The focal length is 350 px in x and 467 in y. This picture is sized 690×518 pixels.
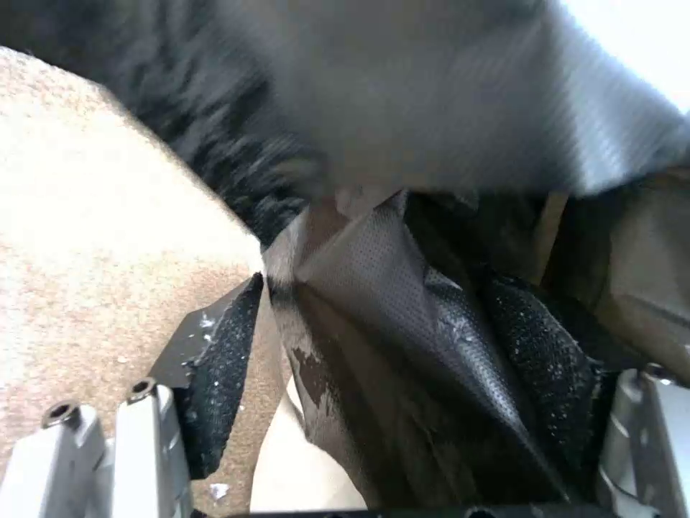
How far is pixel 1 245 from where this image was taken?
28.1cm

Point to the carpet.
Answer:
[94, 216]
